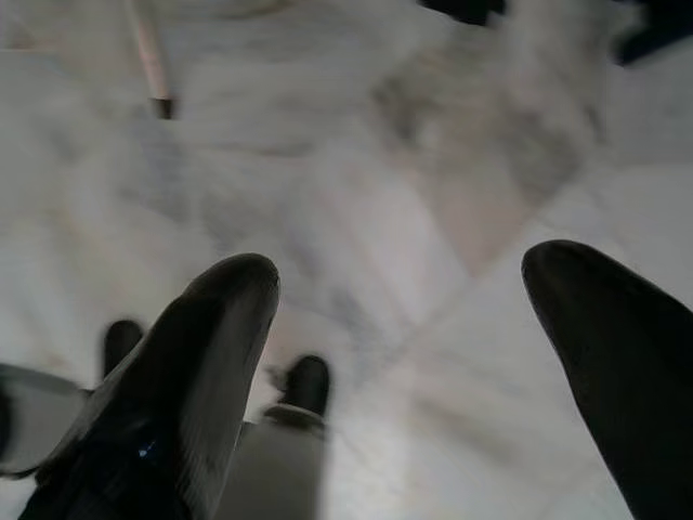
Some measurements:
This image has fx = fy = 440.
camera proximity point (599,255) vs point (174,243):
Point (599,255)
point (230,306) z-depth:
0.073 meters
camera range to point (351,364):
0.660 meters
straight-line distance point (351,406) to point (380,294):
0.177 meters
